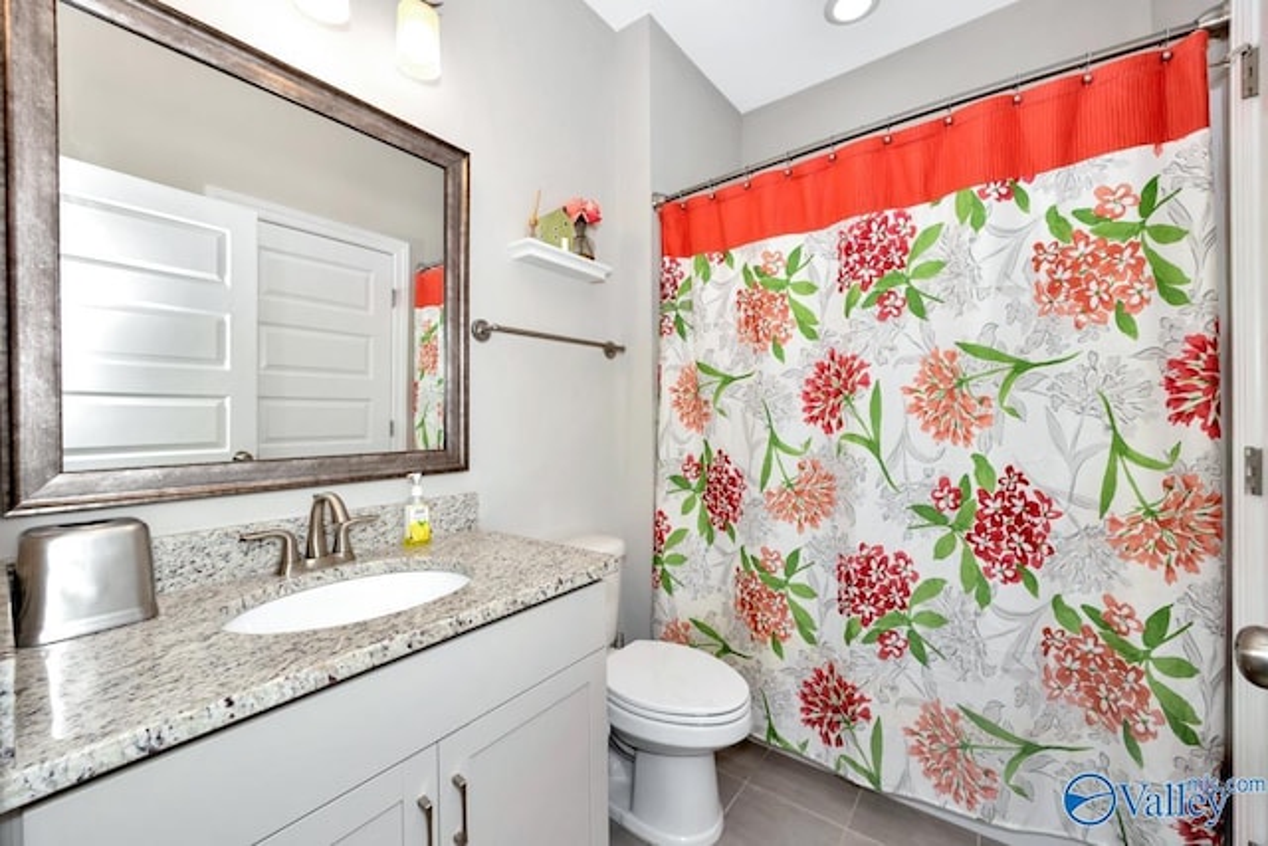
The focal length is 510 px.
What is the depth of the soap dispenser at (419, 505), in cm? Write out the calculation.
Endpoints: (418, 472), (417, 546)
True size ≈ 18.3 cm
Size in pixels = √((418 - 417)² + (546 - 472)²) = 74 px
Distance from the camera = focal length × true size / size in pixels = 510 × 18.3 / 74 = 126.1 cm
